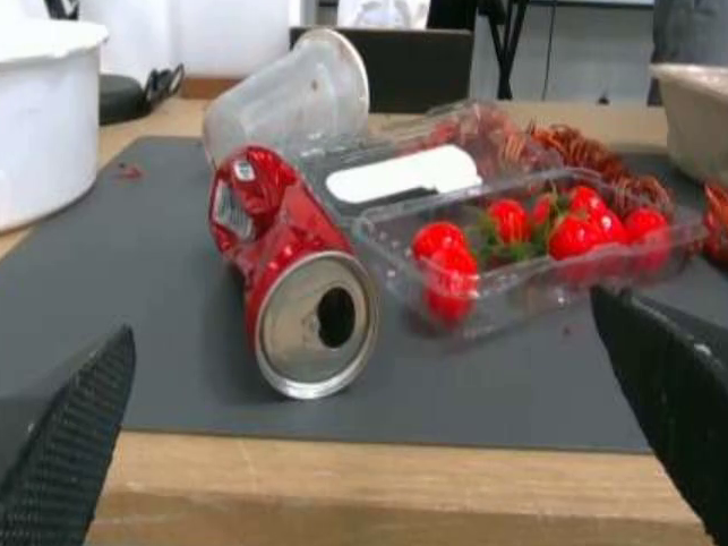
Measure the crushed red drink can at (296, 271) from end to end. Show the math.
True size: about 13.3 cm
Edge pixels: (252, 146), (339, 390)
Size in pixels = sqrt((339 - 252)^2 + (390 - 146)^2) = 259 px
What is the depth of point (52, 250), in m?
0.355
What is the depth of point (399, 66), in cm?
69.4
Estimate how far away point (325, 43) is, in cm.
49.9
